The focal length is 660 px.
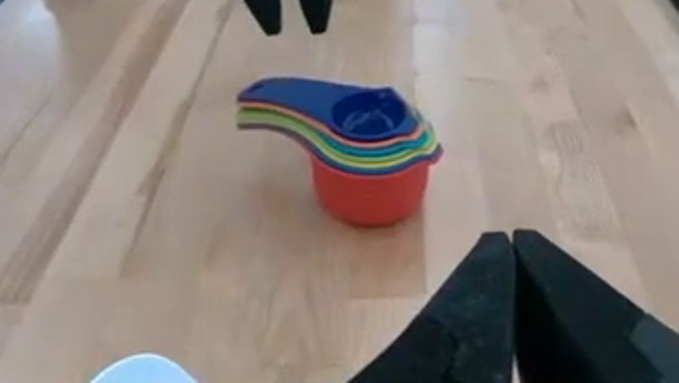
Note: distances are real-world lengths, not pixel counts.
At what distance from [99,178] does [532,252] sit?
0.447 metres

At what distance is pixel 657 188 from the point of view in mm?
462

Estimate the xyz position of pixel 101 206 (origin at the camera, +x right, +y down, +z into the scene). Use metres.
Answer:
(-0.158, 0.009, 0.470)

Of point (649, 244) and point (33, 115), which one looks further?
point (33, 115)

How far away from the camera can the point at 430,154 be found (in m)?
0.410

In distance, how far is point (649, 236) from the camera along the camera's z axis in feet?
1.396

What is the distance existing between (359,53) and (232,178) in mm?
197

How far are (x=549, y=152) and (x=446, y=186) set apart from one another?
0.095 m

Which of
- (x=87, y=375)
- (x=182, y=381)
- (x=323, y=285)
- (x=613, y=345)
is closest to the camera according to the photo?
(x=613, y=345)

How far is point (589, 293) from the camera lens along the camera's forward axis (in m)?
0.076

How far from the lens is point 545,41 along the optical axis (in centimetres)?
62.1

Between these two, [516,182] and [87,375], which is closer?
[87,375]

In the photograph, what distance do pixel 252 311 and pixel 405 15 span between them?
38.7 centimetres

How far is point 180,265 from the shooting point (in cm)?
42.9

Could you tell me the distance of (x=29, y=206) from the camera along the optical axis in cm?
47.3

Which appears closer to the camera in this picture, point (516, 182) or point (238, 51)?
point (516, 182)

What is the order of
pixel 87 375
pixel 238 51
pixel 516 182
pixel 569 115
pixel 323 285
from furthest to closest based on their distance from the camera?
pixel 238 51
pixel 569 115
pixel 516 182
pixel 323 285
pixel 87 375

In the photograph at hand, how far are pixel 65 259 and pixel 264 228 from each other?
0.122m

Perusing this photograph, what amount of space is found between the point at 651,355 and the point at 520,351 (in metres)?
0.030

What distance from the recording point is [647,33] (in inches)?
24.84

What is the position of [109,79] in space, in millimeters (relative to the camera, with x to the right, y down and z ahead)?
(-195, -98, 587)

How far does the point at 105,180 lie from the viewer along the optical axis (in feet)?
1.611

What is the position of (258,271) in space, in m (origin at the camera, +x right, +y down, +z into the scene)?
(-0.048, 0.049, 0.423)
